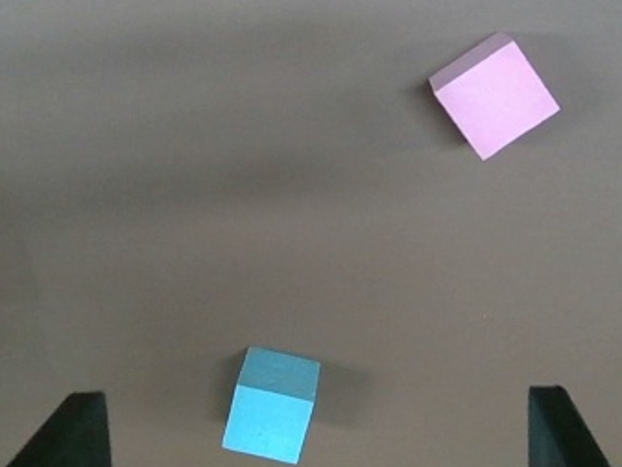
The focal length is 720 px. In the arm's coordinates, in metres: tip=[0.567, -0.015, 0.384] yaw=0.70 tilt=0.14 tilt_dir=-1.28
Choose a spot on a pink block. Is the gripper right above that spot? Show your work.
Pink block: at (497, 98)
Going straight down, the gripper lands at: (376, 90)
Error right in the picture ≈ 0.083 m
Error up in the picture ≈ 0.006 m
Picture right, in the arm's axes = (cos(yaw), sin(yaw)) = (cos(0.70), sin(0.70)) = (0.765, 0.644)
Picture up, in the arm's axes = (-sin(yaw), cos(yaw)) = (-0.644, 0.765)
Move = error right × picture right + error up × picture up = 0.083 × (0.765, 0.644) + 0.006 × (-0.644, 0.765) = (0.060, 0.058) m
New position = tip + move = (0.567, -0.015) + (0.060, 0.058) = (0.627, 0.043) m
Length of the move = √(0.060² + 0.058²) = 0.083 m
Lined up (within 0.02 m)? 0.083 ≥ 0.02, so no
